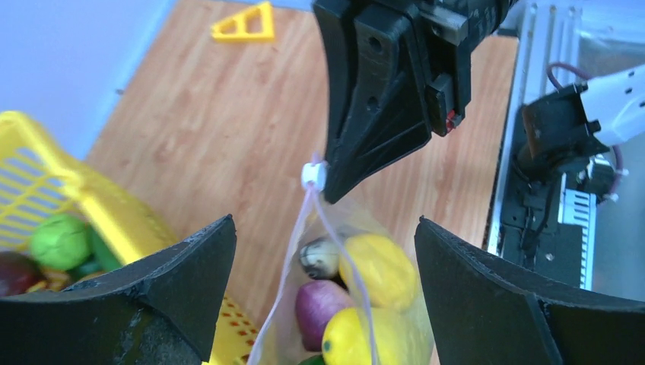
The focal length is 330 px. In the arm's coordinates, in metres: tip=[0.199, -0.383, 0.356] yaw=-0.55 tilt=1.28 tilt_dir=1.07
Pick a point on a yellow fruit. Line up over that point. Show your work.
Yellow fruit: at (388, 274)
Spot straight below the gripper: (355, 268)
Gap right in the picture ≈ 0.027 m
Gap up in the picture ≈ -0.004 m
Picture right, in the arm's axes = (cos(yaw), sin(yaw)) = (cos(-0.55), sin(-0.55)) = (0.853, -0.523)
Picture up, in the arm's axes = (-sin(yaw), cos(yaw)) = (0.523, 0.853)
Move = gap right * picture right + gap up * picture up = 0.027 * (0.853, -0.523) + (-0.004) * (0.523, 0.853) = (0.021, -0.018) m
Goal = tip + move = (0.199, -0.383) + (0.021, -0.018) = (0.220, -0.401) m
Distance to move = sqrt(0.021^2 + (-0.018)^2) = 0.028 m
Lined up before the move (within 0.02 m)? 0.028 >= 0.02, so no
